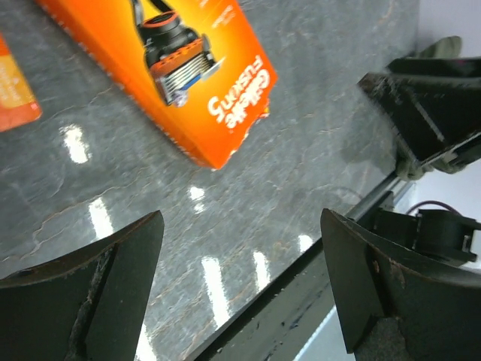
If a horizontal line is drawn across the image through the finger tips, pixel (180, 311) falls below it.
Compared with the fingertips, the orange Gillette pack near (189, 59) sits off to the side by 3.3 centimeters left.
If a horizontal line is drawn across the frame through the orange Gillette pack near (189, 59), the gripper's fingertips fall below it.
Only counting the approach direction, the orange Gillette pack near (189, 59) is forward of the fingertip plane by 9.5 centimeters.
